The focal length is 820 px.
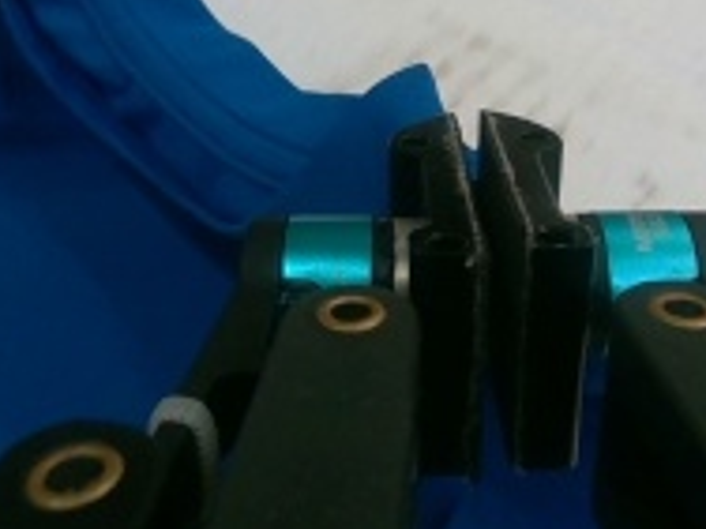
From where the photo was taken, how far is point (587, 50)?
27.6cm

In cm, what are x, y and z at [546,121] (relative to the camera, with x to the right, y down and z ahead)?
(6.2, -4.6, 25.5)

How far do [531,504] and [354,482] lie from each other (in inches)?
5.25

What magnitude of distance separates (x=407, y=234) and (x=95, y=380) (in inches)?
5.22

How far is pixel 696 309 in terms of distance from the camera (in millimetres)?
72

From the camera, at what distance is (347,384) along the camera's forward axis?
2.53 inches

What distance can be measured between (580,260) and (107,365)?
5.79 inches

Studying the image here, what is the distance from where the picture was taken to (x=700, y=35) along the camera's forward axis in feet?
0.926

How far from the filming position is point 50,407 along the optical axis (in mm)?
195

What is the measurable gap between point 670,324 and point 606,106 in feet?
0.676

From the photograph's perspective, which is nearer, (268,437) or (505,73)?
(268,437)

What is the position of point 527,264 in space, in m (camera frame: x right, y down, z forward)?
(0.018, 0.000, 0.082)

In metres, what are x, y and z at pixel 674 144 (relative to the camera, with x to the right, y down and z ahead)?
(0.101, -0.038, 0.250)

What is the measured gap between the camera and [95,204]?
226 millimetres

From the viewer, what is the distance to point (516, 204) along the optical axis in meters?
0.088

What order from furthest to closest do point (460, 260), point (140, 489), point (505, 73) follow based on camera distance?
1. point (505, 73)
2. point (460, 260)
3. point (140, 489)

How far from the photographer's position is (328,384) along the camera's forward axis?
6.4 cm

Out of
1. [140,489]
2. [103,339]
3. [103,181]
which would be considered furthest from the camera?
[103,181]

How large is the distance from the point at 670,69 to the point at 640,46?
0.014 m

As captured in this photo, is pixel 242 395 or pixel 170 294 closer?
pixel 242 395

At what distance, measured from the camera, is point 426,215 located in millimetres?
93

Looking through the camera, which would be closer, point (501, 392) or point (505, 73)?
point (501, 392)
